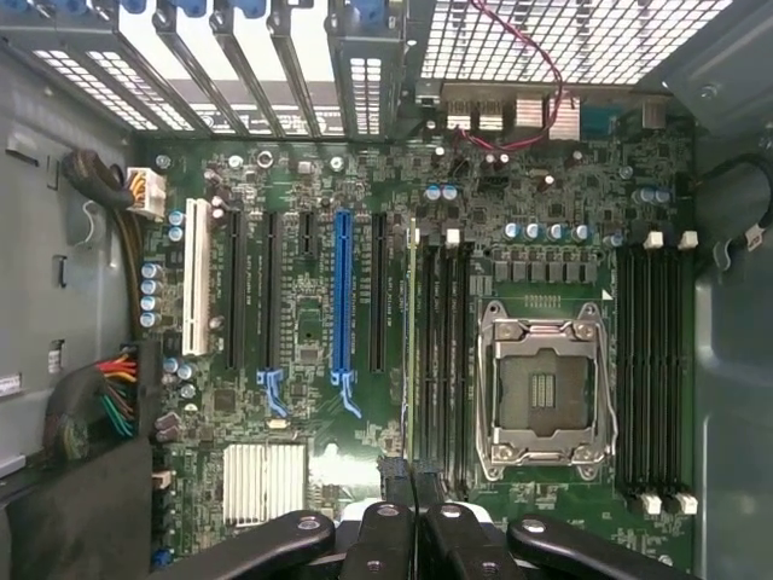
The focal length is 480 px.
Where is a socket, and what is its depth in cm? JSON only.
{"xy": [540, 389], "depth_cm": 27.8}
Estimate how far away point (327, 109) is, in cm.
23.8
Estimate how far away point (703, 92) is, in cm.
22.1
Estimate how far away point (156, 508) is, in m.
0.267
